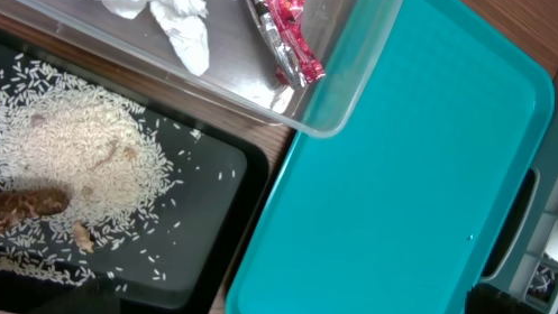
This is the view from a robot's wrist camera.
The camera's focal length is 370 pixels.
Depth estimate for the surface at <311, 259>, please. Tell me briefly.
Somewhere near 379 mm.

Please estimate how far the surface at <519, 313> lies from the surface at <311, 259>. Tell me briefly.
approx 316 mm

From the camera's point of view, how much farther is the surface at <380, 76> than the surface at <118, 153>? Answer in a sentence.
The surface at <380, 76> is 72 mm farther back.

The surface at <60, 214> is less than 200 mm from camera, true?
no

is the surface at <519, 313> behind the surface at <122, 190> depth-wise
no

